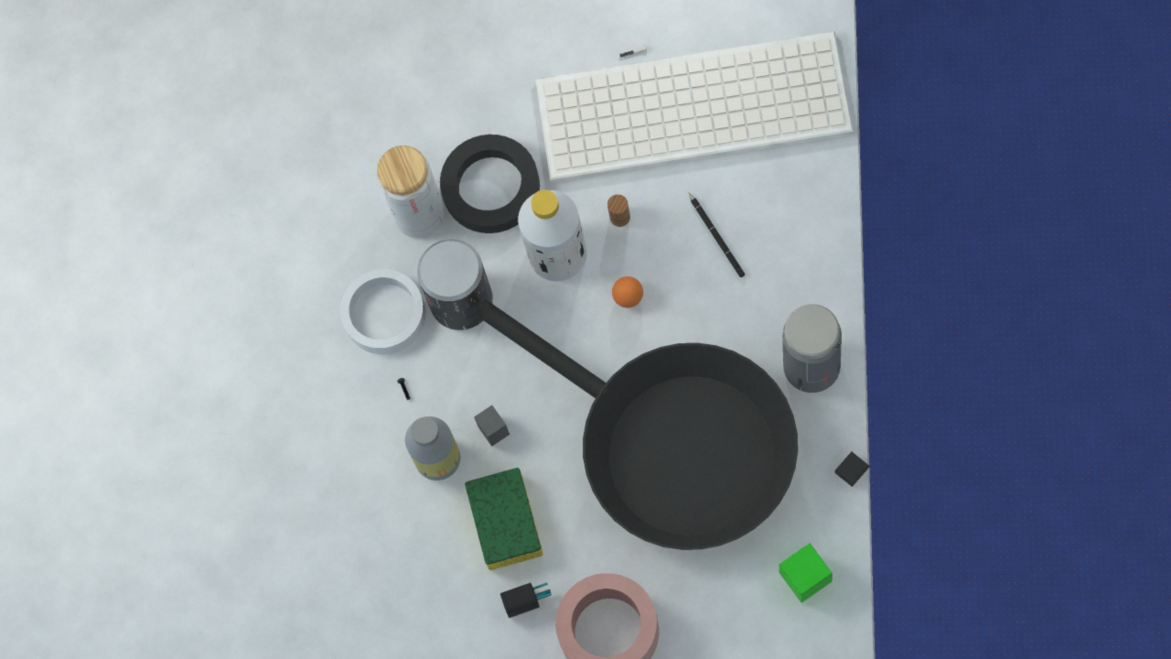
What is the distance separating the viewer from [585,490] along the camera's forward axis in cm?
299.6

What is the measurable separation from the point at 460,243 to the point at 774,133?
0.400 m

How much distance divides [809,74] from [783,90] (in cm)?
3.6

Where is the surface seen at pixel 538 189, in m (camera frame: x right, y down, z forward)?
(-0.055, -0.164, 3.104)

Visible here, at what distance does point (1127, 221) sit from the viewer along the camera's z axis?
397.5 centimetres

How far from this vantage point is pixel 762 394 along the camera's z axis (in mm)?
2992

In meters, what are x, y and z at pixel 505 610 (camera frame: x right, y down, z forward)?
(-0.088, 0.309, 2.928)

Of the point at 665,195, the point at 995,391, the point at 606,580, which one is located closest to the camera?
the point at 606,580

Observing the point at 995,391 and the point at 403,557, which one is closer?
the point at 403,557

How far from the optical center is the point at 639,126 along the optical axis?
3118 mm

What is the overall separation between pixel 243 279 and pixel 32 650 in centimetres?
48.9

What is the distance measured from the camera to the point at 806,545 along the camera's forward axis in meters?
2.912

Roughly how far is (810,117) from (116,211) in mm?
826

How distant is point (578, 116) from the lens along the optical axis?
123.03 inches

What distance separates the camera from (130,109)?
319.3 centimetres

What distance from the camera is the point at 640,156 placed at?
3.103 meters

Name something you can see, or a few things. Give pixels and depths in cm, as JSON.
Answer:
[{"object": "block", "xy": [852, 469], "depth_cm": 296.5}, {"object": "cylinder", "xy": [618, 210], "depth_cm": 305.5}]

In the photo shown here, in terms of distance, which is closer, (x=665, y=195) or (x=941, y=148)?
(x=665, y=195)
